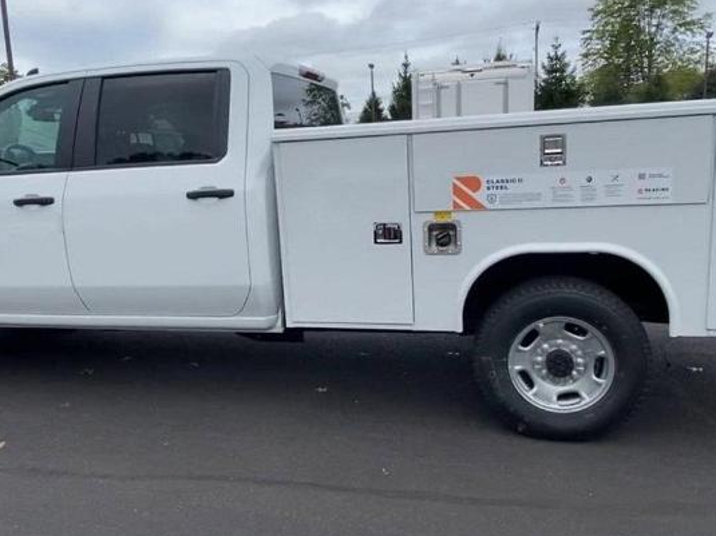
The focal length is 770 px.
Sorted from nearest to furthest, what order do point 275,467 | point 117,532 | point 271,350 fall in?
point 117,532
point 275,467
point 271,350

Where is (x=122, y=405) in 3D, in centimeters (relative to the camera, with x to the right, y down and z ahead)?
(-148, 87, 481)

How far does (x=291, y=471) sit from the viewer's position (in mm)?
3794

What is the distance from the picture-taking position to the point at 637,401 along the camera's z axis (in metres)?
3.95

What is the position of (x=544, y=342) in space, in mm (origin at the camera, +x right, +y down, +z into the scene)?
(952, 385, 3984)

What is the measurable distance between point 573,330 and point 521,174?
867 mm

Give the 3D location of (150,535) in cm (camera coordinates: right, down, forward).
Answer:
(-87, 112, 321)

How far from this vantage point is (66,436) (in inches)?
171

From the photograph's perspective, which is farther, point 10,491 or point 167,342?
point 167,342

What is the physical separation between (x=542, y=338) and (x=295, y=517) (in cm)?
156

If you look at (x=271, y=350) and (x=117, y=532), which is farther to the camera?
(x=271, y=350)

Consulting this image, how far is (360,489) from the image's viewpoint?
3.58m

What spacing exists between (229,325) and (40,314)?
4.15ft

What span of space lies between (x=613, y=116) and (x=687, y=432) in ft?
5.84

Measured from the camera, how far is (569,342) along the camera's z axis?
3.95 m

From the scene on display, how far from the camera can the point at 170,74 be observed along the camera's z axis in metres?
4.43

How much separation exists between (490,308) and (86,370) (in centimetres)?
312

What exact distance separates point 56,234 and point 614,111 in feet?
10.2

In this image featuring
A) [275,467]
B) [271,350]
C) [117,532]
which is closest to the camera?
[117,532]

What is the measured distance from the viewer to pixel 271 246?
4.20 metres

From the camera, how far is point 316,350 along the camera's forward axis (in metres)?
5.93

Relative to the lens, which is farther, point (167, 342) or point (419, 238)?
point (167, 342)

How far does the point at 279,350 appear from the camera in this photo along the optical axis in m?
5.97
